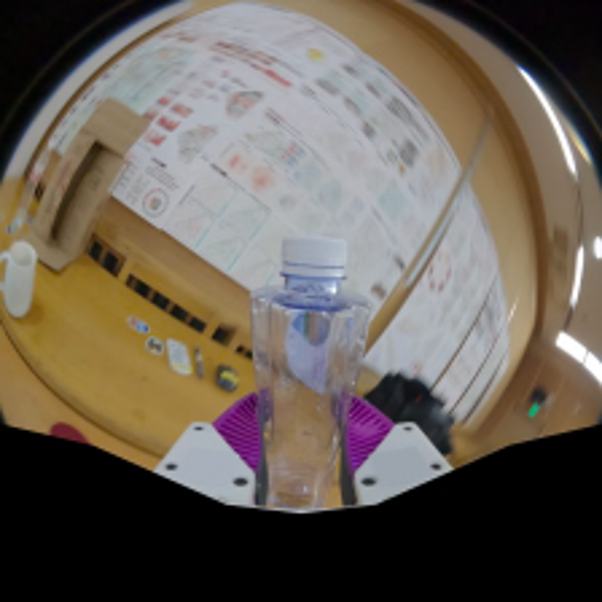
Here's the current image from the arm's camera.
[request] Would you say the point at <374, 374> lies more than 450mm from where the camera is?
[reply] Yep
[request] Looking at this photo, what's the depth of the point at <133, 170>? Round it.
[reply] 47cm
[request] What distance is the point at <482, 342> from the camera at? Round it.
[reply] 157cm
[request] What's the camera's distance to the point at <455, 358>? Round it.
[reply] 143cm
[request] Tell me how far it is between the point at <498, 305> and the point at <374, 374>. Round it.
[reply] 145cm
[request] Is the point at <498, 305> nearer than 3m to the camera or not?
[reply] Yep
